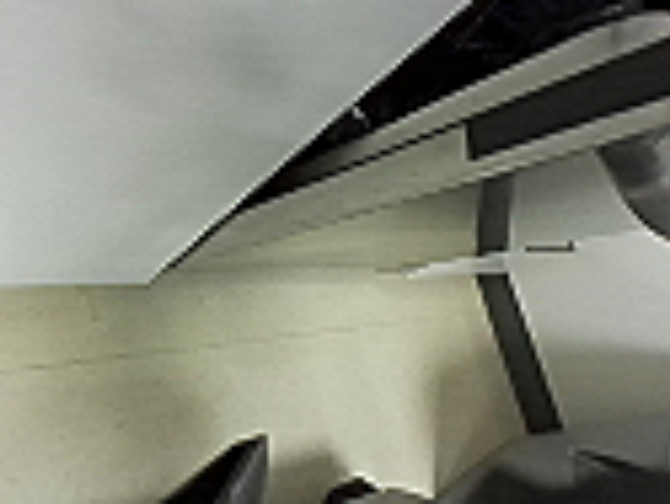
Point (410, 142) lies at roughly 0.35 metres from the camera.
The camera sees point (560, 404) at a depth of 1.41 metres.
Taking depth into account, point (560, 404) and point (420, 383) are 0.47 metres apart.
